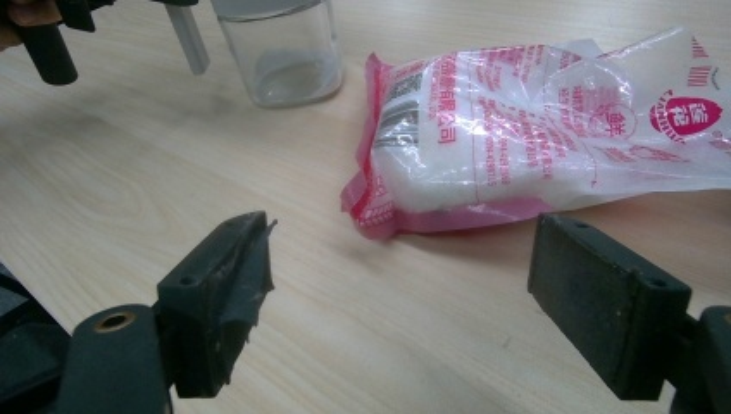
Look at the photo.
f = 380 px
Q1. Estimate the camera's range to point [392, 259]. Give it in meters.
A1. Around 0.178 meters.

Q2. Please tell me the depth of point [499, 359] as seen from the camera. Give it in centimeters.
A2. Looks like 14.2 centimeters.

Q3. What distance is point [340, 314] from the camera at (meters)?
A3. Around 0.163 meters.

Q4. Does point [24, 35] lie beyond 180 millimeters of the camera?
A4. Yes.

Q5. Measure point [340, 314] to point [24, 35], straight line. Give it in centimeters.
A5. It's about 29.3 centimeters.

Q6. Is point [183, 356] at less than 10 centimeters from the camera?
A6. Yes.

